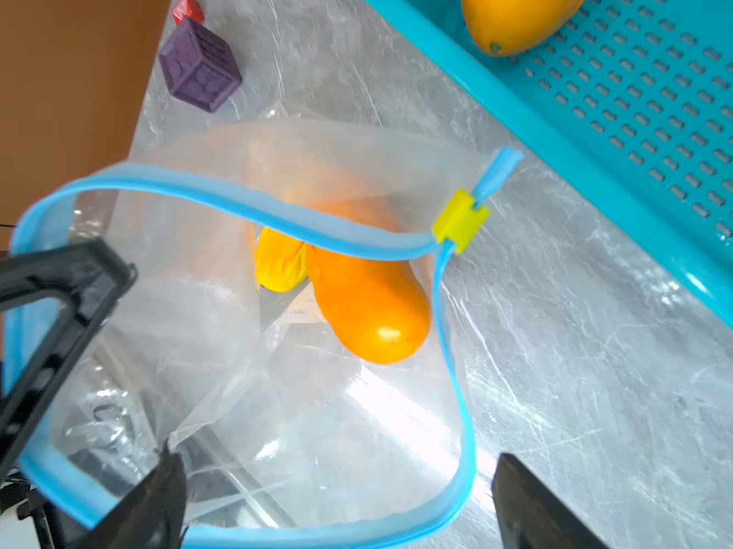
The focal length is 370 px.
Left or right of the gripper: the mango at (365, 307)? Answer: Right
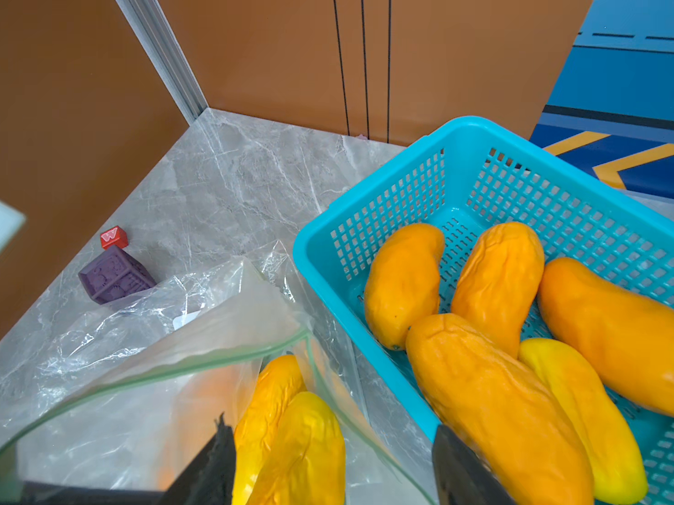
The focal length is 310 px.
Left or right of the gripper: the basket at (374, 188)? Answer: Right
